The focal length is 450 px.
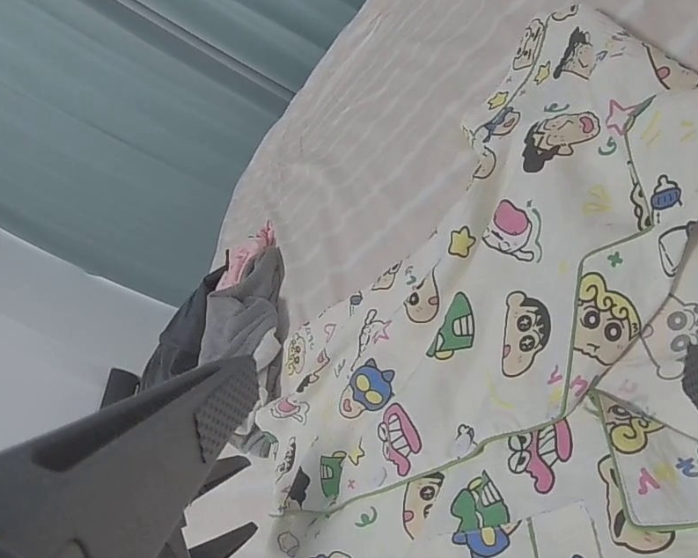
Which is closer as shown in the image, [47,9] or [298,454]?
[298,454]

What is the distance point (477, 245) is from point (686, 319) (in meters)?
0.16

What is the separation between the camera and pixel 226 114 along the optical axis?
1727 millimetres

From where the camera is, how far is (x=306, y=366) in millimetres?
546

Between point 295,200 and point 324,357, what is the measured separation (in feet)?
1.51

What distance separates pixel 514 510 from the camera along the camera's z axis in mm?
243

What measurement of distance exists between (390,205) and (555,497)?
1.143 feet

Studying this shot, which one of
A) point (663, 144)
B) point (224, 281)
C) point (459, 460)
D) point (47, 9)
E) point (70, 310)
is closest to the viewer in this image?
point (663, 144)

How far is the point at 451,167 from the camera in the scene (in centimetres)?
41.3

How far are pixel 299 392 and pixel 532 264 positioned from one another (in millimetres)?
315

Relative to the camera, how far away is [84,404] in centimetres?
238.6

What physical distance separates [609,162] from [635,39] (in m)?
0.09

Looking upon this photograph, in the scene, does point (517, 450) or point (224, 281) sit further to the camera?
point (224, 281)

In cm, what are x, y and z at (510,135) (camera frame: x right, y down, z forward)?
(12.1, -10.5, 31.8)

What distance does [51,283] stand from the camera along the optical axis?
2439 millimetres

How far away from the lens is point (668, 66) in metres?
0.20

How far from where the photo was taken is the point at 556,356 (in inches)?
9.51

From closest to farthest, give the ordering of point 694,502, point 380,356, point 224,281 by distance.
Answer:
point 694,502, point 380,356, point 224,281

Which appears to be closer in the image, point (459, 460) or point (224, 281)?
point (459, 460)

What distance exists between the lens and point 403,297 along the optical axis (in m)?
0.39

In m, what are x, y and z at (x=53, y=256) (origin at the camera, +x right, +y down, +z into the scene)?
(-1.645, -0.034, 2.450)

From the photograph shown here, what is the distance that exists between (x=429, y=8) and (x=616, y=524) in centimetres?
71.4

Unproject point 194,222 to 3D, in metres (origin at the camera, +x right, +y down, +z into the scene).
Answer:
(-0.741, -0.241, 2.197)
